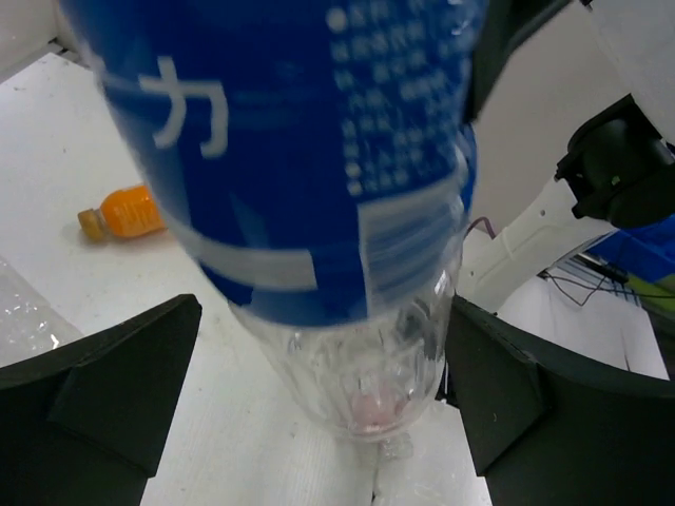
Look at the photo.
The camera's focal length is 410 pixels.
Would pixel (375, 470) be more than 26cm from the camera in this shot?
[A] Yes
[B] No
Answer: A
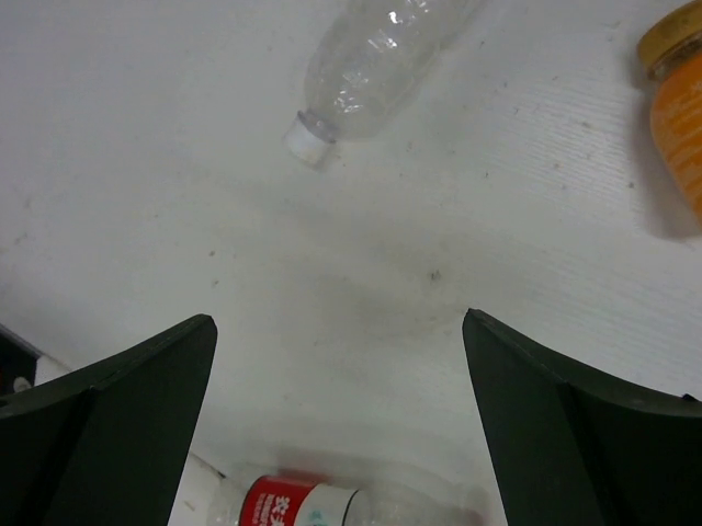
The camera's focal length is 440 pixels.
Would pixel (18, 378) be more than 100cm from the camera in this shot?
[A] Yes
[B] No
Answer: B
